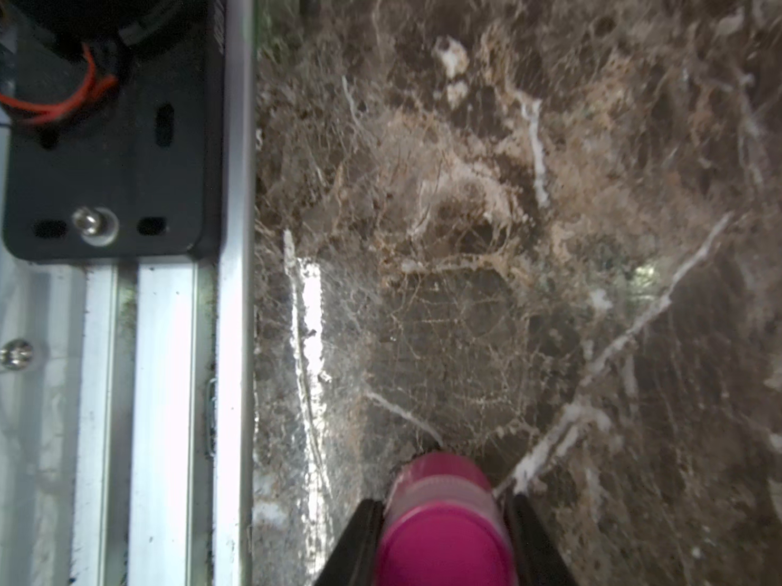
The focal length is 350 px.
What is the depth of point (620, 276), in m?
0.137
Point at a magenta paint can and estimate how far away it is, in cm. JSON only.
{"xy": [445, 576], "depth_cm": 7.3}
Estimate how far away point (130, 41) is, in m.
0.119
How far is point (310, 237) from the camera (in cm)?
13.6
